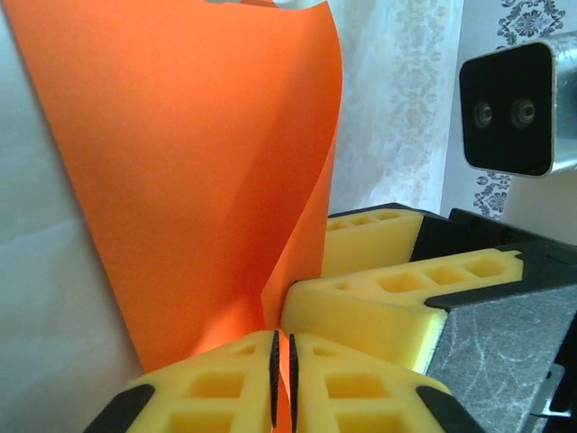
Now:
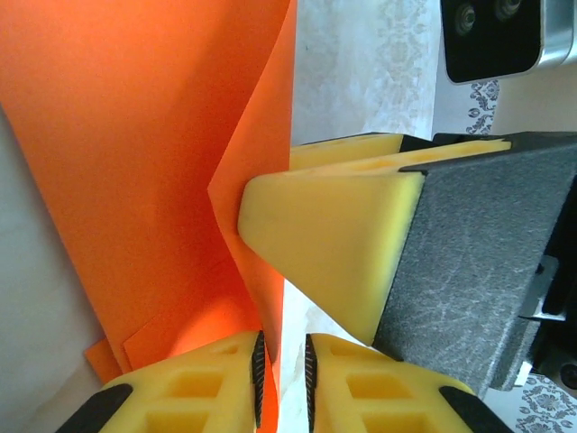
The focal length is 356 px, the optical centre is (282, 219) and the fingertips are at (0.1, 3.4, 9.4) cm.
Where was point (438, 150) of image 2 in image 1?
[456, 261]
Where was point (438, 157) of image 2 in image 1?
[457, 280]
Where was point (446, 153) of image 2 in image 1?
[464, 273]
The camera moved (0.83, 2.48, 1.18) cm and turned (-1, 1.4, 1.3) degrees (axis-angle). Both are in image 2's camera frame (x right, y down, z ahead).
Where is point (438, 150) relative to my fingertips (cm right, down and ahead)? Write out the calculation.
In image 1: (456, 261)
Lens distortion: small
With the camera's turn undone = (456, 261) rotated by (1, -1.4, -1.3) degrees = (446, 250)
Shift in y = 250 - 150 = 100 px
Pixels from centre = 250 - 219 = 31 px
Depth = (focal length * move down - pixels from centre * move ahead) / shift = (356 * 2.48 - 31 * 1.18) / 100 = (882.88 - 36.58) / 100 = 846.3 / 100 = 8.5 cm
Right of the camera = (x - centre x) * depth / focal length = (438 - 282) * 8.5 / 356 = 3.7 cm
Down from the camera = (y - centre y) * depth / focal length = (150 - 219) * 8.5 / 356 = -1.6 cm
From the fingertips = (right, down, depth) - fingertips = (3.7, -1.6, 8.5) - (0.1, 3.4, 9.4) = (3.6, -5.0, -0.9) cm
Between the fingers? no
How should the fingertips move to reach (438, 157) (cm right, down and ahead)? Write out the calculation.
In image 1: (457, 280)
Lens distortion: small
With the camera's turn undone = (457, 280) rotated by (1, -1.4, -1.3) degrees = (447, 269)
Shift in y = 269 - 157 = 112 px
Pixels from centre = 269 - 219 = 50 px
Depth = (focal length * move down - pixels from centre * move ahead) / shift = (356 * 2.48 - 50 * 1.18) / 112 = (882.88 - 59) / 112 = 823.88 / 112 = 7.4 cm
Right of the camera = (x - centre x) * depth / focal length = (438 - 282) * 7.4 / 356 = 3.2 cm
Down from the camera = (y - centre y) * depth / focal length = (157 - 219) * 7.4 / 356 = -1.3 cm
From the fingertips = (right, down, depth) - fingertips = (3.2, -1.3, 7.4) - (0.1, 3.4, 9.4) = (3.1, -4.7, -2.0) cm
Between the fingers? no
